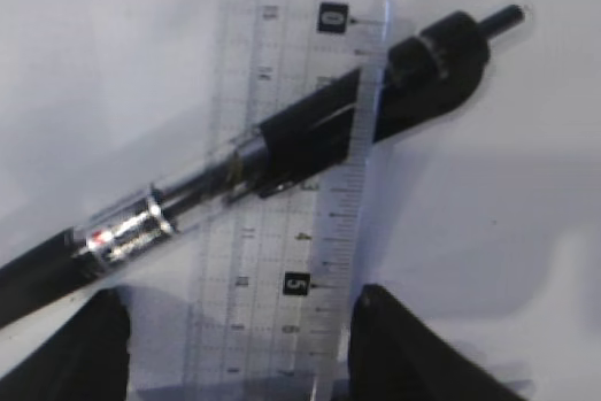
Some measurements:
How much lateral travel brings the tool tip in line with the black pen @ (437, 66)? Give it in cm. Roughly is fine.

For the black pen @ (437, 66): 4 cm right.

